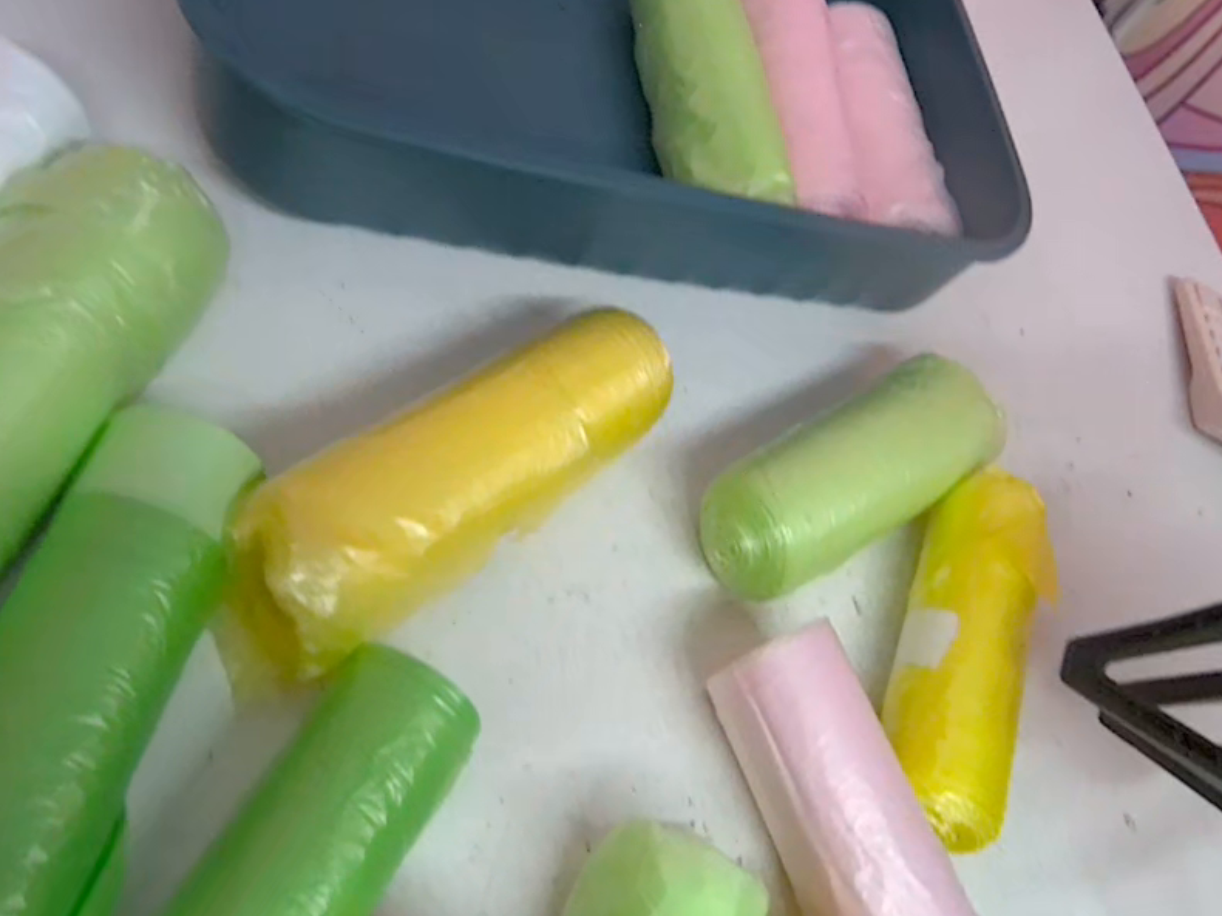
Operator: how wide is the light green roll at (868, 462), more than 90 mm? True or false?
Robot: false
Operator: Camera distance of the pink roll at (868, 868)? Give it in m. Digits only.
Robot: 0.323
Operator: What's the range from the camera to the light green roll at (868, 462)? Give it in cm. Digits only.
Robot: 39.7
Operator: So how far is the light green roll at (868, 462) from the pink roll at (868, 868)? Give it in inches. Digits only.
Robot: 5.6
